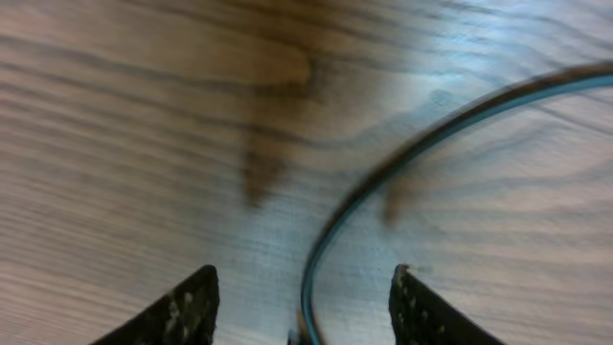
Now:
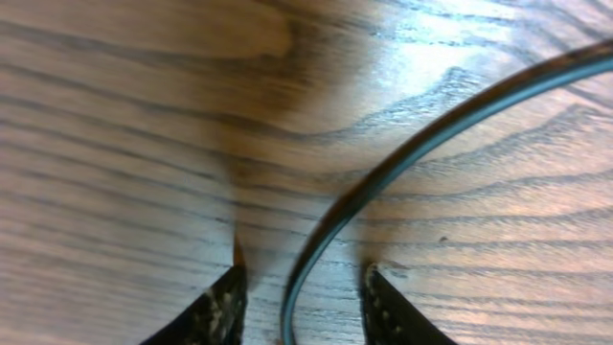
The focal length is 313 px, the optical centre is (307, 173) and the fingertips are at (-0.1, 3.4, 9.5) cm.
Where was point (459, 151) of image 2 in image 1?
[445, 156]
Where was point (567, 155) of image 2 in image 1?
[540, 161]
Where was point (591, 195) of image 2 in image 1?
[563, 194]
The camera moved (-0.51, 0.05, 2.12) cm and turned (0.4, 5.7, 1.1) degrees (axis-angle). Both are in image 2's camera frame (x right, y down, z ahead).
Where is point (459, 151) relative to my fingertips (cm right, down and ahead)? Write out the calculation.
In image 1: (445, 156)
Lens distortion: small
With the camera's turn undone = (445, 156) rotated by (-0.4, -5.7, -1.1) degrees = (409, 157)
Parallax in x = 409 - 459 = -50 px
Pixels from centre = 409 - 307 = 102 px
Depth = (focal length * move right - pixels from centre * move ahead) / parallax = (313 * (-0.51) - 102 * 2.12) / (-50) = (-159.63 - 216.24) / (-50) = -375.87 / (-50) = 7.5 cm
Right of the camera = (x - centre x) * depth / focal length = (459 - 307) * 7.5 / 313 = 3.6 cm
Down from the camera = (y - centre y) * depth / focal length = (151 - 173) * 7.5 / 313 = -0.5 cm
Offset = (right, down, depth) - fingertips = (3.6, -0.5, 7.5) - (-0.1, 3.4, 9.5) = (3.7, -3.9, -2.0) cm
Is that point where the fingertips would close? no
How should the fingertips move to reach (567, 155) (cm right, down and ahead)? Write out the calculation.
In image 1: (540, 161)
Lens distortion: small
With the camera's turn undone = (540, 161) rotated by (-0.4, -5.7, -1.1) degrees = (495, 160)
Parallax in x = 495 - 567 = -72 px
Pixels from centre = 495 - 307 = 188 px
Depth = (focal length * move right - pixels from centre * move ahead) / parallax = (313 * (-0.51) - 188 * 2.12) / (-72) = (-159.63 - 398.56) / (-72) = -558.19 / (-72) = 7.8 cm
Right of the camera = (x - centre x) * depth / focal length = (567 - 307) * 7.8 / 313 = 6.5 cm
Down from the camera = (y - centre y) * depth / focal length = (155 - 173) * 7.8 / 313 = -0.4 cm
Offset = (right, down, depth) - fingertips = (6.5, -0.4, 7.8) - (-0.1, 3.4, 9.5) = (6.6, -3.8, -1.7) cm
Is that point where the fingertips would close? no
